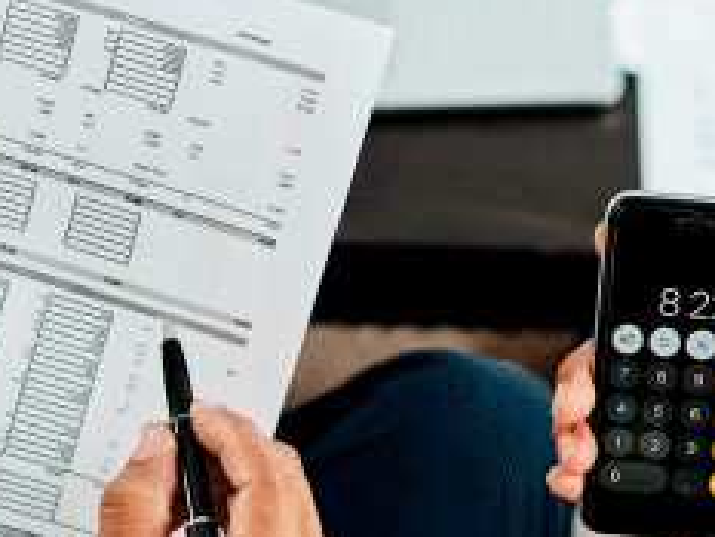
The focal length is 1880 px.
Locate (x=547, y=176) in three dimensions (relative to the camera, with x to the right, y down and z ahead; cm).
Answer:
(11, -5, 108)

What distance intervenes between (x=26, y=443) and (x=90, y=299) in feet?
0.27

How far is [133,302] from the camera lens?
0.89 m

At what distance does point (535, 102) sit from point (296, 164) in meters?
0.25

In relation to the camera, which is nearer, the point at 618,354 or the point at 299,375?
the point at 618,354

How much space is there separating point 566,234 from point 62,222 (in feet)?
1.01

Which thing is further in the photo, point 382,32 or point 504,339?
point 504,339

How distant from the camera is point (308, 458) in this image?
43.7 inches

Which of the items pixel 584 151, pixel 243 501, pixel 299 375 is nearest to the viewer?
pixel 243 501

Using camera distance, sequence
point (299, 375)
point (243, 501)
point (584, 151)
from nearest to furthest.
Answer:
1. point (243, 501)
2. point (584, 151)
3. point (299, 375)

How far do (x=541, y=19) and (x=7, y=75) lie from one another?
353mm

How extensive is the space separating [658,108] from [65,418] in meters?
0.40

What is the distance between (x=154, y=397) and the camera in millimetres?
903

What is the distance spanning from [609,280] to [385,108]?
0.28 meters

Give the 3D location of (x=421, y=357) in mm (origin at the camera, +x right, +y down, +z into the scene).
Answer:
(39, 54, 1134)

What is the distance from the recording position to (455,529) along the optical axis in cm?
105

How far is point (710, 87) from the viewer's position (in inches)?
43.0

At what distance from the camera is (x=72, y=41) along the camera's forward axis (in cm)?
87

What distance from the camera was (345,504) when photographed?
1074 mm

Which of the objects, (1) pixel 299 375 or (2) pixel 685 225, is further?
(1) pixel 299 375

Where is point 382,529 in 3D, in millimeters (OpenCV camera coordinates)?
(14, 146, 1052)

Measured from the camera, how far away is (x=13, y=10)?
87 centimetres

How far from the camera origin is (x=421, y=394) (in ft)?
3.60
